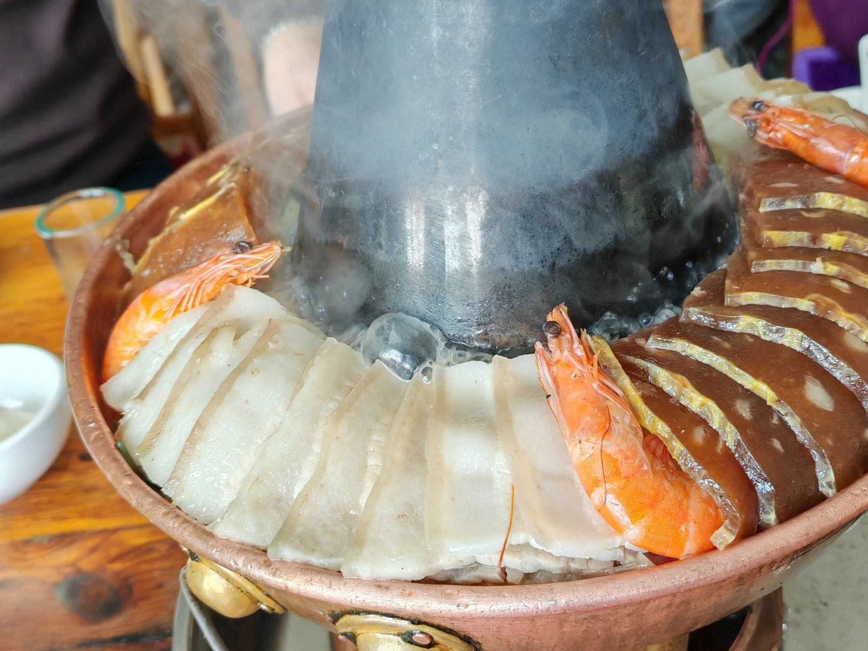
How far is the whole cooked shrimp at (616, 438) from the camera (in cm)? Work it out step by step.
Edge pixels: (535, 345), (697, 553)
True size ~ 7.8 cm
Size in the image = sqrt((697 - 535)**2 + (553 - 345)**2) = 264 px
Focal length ~ 1090 px
Depth = focal length * true size / size in the image = 1090 * 7.8 / 264 = 32.2 cm
